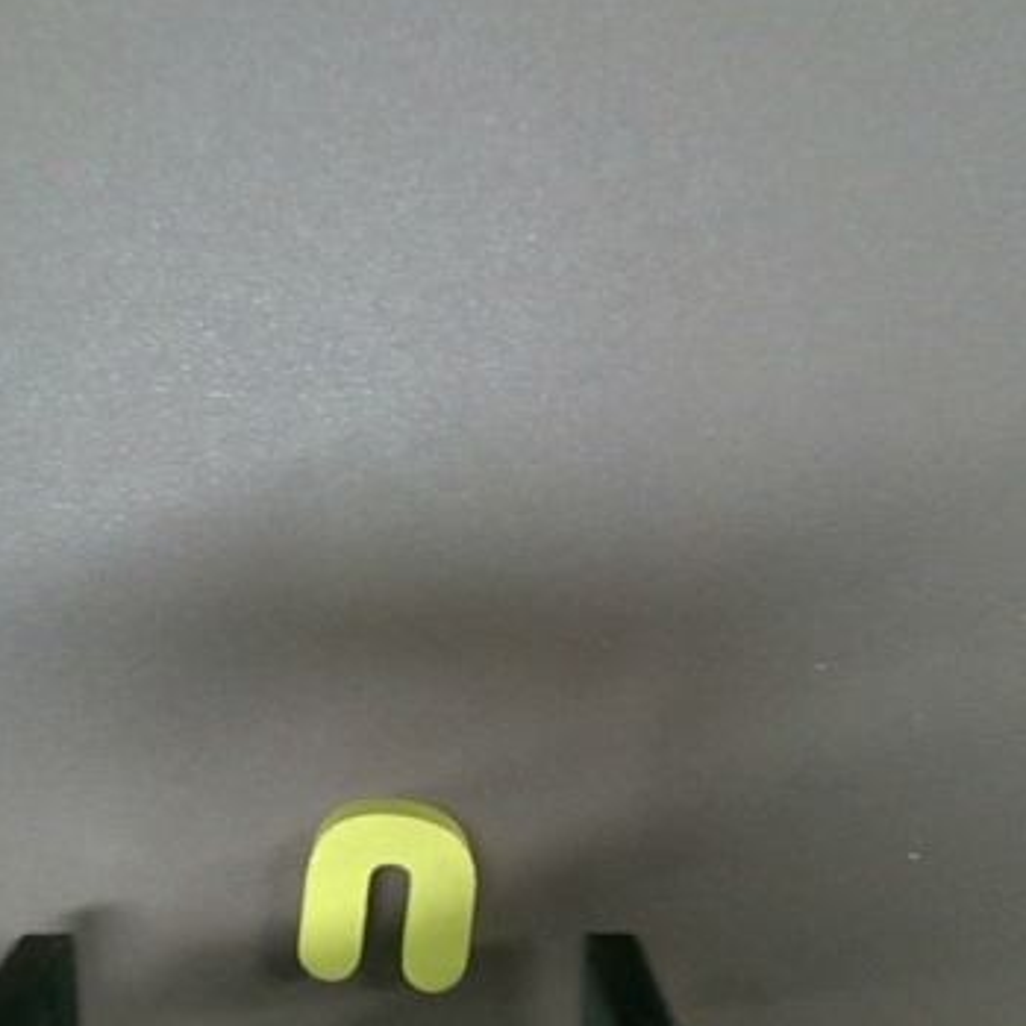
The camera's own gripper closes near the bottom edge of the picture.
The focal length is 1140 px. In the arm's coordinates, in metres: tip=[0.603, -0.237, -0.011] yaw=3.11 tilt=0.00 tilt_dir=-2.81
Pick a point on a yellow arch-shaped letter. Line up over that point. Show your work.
Yellow arch-shaped letter: pixel (392, 845)
Where the gripper would land: (328, 978)
Offset right in the picture ~ 0.010 m
Offset up in the picture ~ 0.022 m
Picture right, in the arm's axes = (cos(yaw), sin(yaw)) = (cos(3.11), sin(3.11)) = (-1.000, 0.032)
Picture up, in the arm's axes = (-sin(yaw), cos(yaw)) = (-0.032, -1.000)
Move = offset right * picture right + offset up * picture up = 0.010 * (-1.000, 0.032) + 0.022 * (-0.032, -1.000) = (-0.011, -0.022) m
New position = tip + move = (0.603, -0.237) + (-0.011, -0.022) = (0.592, -0.259) m
Length of the move = sqrt((-0.011)**2 + (-0.022)**2) = 0.025 m
Already lined up (within 0.02 m)? 0.025 >= 0.02, so no
